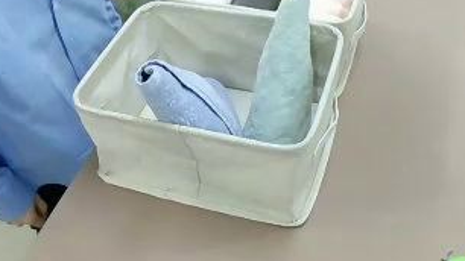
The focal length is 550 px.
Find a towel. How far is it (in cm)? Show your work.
Location: (280, 119)
Endpoints: (262, 57), (312, 69)
Size in pixels = √((312 - 262)² + (69 - 57)²) = 51 px
Actual size ≈ 6.2 cm
Distance = focal length · actual size / size in pixels = 550 · 6.2 / 51 = 66.9 cm
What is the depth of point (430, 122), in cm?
74.8
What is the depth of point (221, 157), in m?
0.58
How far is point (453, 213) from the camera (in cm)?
64.3
